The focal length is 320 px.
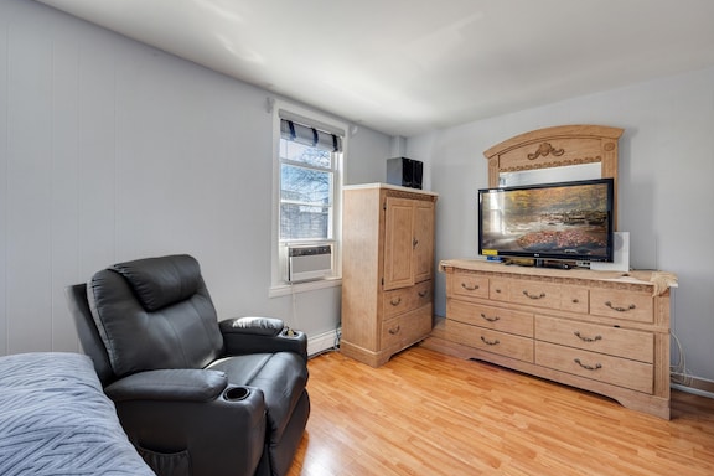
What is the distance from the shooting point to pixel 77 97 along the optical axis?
1911 millimetres

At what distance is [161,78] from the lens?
2212 millimetres

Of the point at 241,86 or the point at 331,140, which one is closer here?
the point at 241,86

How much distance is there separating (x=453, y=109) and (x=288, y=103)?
5.20ft

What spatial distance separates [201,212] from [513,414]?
8.51 ft

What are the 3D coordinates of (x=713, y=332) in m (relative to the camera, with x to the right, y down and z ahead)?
(2.60, 0.69, 2.21)

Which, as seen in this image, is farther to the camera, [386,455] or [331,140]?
[331,140]

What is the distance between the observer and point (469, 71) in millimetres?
2347

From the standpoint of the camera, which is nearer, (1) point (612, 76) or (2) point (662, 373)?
(2) point (662, 373)

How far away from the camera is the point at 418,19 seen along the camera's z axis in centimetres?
177

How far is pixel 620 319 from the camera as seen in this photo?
216 cm

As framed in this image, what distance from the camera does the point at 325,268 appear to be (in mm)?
3163

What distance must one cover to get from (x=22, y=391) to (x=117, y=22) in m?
2.04

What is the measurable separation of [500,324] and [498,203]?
3.62 feet

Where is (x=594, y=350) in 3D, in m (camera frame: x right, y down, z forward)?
(1.74, 0.82, 2.26)

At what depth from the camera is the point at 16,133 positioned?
1.74 metres

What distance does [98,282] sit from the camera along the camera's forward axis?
1.49 metres

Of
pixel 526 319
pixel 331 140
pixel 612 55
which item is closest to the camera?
pixel 612 55

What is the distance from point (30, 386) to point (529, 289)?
2.82 meters

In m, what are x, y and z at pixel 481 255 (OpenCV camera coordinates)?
(1.34, 0.19, 3.36)

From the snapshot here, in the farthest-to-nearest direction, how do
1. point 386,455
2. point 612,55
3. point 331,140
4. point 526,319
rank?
1. point 331,140
2. point 526,319
3. point 612,55
4. point 386,455

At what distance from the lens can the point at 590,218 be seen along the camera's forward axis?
8.15ft

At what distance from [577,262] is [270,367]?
2474mm
